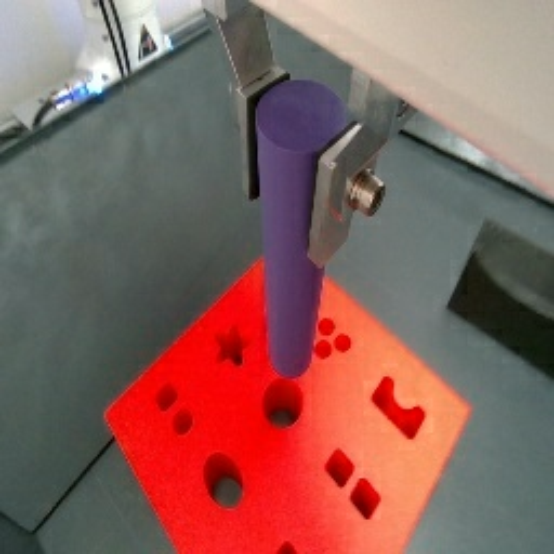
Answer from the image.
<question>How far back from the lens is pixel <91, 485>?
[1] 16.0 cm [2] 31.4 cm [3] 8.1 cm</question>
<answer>[2] 31.4 cm</answer>
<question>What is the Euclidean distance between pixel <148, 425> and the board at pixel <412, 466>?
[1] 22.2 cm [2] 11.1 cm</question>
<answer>[1] 22.2 cm</answer>
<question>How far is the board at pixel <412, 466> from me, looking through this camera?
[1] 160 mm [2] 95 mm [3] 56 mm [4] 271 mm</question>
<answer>[4] 271 mm</answer>
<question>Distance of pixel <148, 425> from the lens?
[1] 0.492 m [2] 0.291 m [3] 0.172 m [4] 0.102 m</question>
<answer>[2] 0.291 m</answer>
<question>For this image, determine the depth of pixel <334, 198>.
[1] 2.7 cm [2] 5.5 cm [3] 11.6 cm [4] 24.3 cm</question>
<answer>[3] 11.6 cm</answer>
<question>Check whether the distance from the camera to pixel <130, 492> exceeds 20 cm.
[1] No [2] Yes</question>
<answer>[2] Yes</answer>
